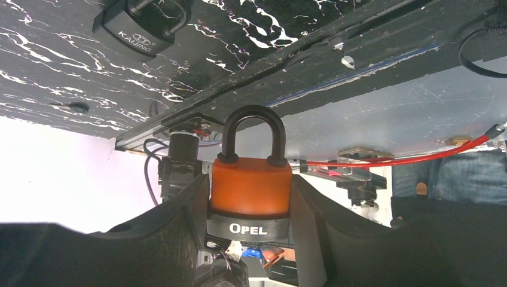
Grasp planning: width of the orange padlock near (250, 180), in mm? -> 42
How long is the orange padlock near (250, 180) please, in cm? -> 7
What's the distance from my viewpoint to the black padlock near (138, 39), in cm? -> 24
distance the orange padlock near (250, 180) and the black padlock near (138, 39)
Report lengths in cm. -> 19
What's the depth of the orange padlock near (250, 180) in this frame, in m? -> 0.13
